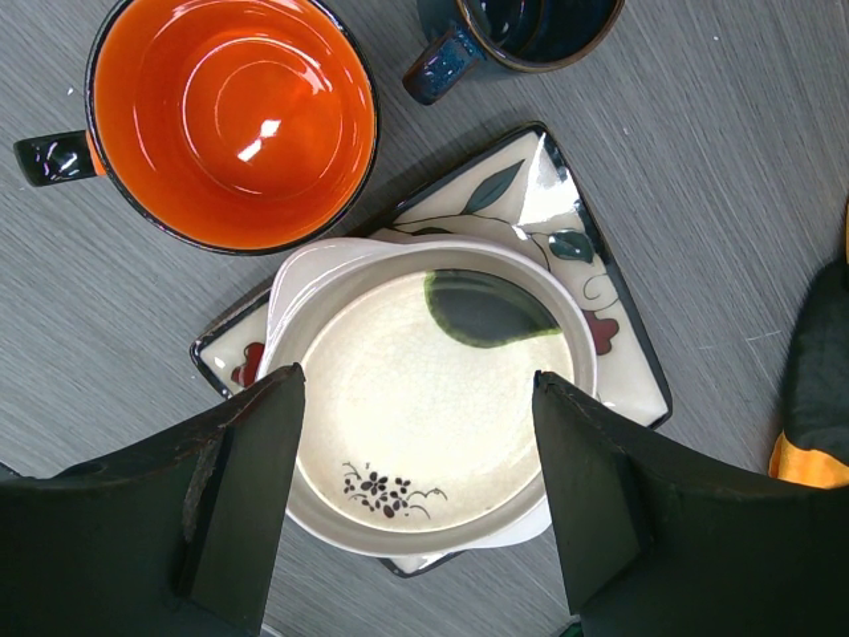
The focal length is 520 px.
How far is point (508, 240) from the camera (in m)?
0.276
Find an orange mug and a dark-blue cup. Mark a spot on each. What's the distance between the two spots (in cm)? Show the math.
Orange mug: pixel (227, 112), depth ≈ 22.9 cm
Dark-blue cup: pixel (511, 32), depth ≈ 23.8 cm
Offset across the image ≈ 13.4 cm
Depth offset = 23.8 - 22.9 = 0.9 cm
Distance = √(offset across the image² + depth offset²) = √(13.4² + 0.9²) = 13.4 cm
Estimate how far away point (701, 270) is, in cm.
31.7
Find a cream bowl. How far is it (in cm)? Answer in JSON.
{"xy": [399, 425], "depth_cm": 27.9}
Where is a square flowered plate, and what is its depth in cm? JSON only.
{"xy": [594, 324], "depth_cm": 30.0}
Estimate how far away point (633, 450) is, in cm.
8.5
